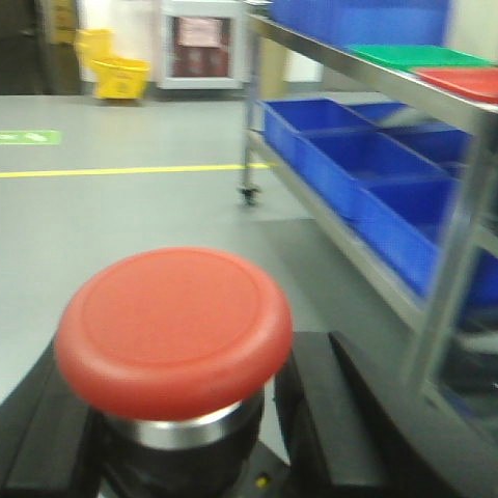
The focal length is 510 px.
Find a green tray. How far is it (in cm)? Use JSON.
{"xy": [408, 54], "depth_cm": 150.5}
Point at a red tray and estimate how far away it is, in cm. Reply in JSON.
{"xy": [480, 82], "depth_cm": 112.9}
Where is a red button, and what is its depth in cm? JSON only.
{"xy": [174, 325], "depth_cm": 8.6}
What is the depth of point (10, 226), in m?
2.316
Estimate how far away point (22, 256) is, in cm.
209.9
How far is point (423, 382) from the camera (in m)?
1.202
